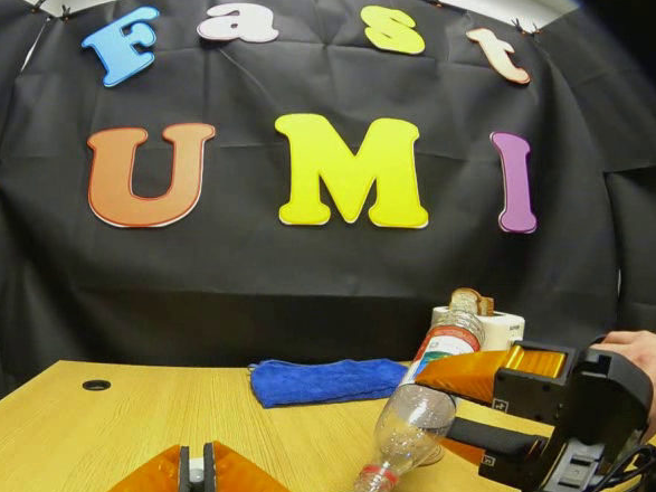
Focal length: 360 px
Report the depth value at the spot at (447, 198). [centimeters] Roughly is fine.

85

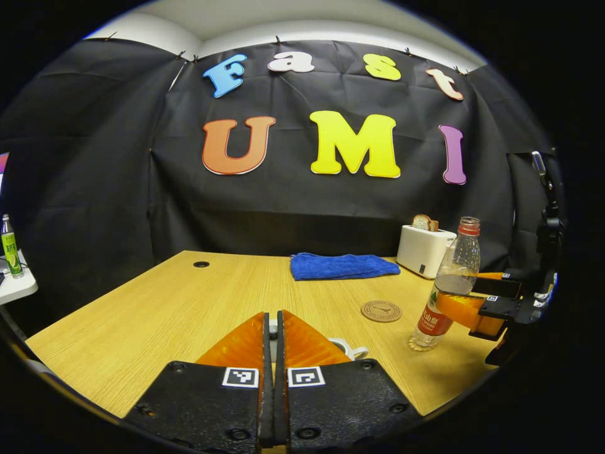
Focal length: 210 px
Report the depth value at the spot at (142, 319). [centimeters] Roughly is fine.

24

